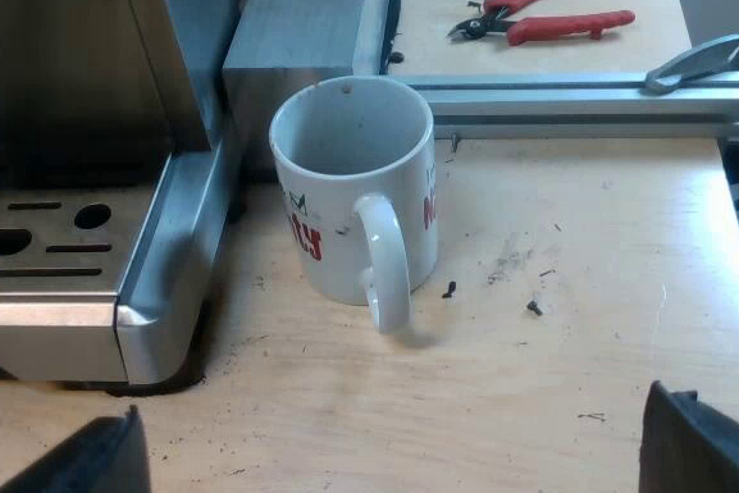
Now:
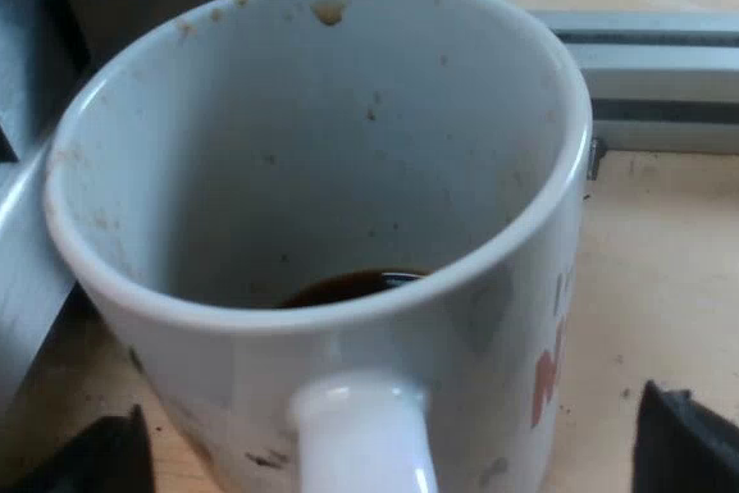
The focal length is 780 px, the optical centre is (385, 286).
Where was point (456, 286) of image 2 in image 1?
[396, 167]
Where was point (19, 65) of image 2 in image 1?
[213, 111]
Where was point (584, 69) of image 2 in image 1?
[446, 102]
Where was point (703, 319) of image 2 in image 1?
[499, 206]
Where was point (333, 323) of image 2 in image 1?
[364, 177]
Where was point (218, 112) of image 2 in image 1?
[307, 125]
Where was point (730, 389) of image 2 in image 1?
[507, 230]
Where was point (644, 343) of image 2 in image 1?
[474, 217]
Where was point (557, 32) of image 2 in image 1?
[433, 85]
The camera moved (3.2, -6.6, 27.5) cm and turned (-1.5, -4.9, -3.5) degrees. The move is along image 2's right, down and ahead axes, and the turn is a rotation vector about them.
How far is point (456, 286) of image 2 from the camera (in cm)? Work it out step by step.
Match in image 1: (396, 167)
Lens distortion: small
Corrected for the turn = (396, 167) rotated by (1.5, 4.9, 3.5) degrees = (471, 148)
Disparity in y = 148 - 286 = -138 px
Pixels from centre = 148 - 286 = -138 px
Depth = (focal length * move down - pixels from centre * move ahead) / disparity = (780 * (-6.6) - (-138) * 27.5) / (-138) = (-5148 - (-3795)) / (-138) = -1353 / (-138) = 9.8 cm
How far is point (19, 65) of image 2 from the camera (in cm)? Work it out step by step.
Match in image 1: (213, 111)
Lens distortion: small
Corrected for the turn = (213, 111) rotated by (1.5, 4.9, 3.5) degrees = (292, 84)
Disparity in x = 292 - 19 = 273 px
Pixels from centre = 292 - 385 = -93 px
Depth = (focal length * move right - pixels from centre * move ahead) / disparity = (780 * 3.2 - (-93) * 27.5) / 273 = (2496 - (-2557.5)) / 273 = 5053.5 / 273 = 18.5 cm
